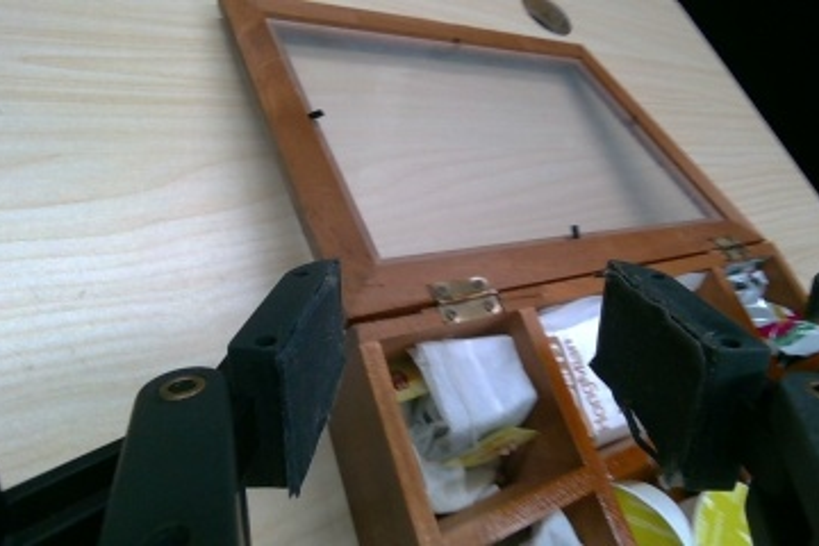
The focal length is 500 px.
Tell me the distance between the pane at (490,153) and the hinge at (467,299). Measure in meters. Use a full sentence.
distance from the pane at (490,153) to the hinge at (467,299) is roughly 0.146 meters
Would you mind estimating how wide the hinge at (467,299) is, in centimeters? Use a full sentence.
The span of the hinge at (467,299) from edge to edge is 1.4 centimeters.
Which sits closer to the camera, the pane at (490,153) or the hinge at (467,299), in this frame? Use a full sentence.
Out of the pane at (490,153) and the hinge at (467,299), closest to the camera is the hinge.
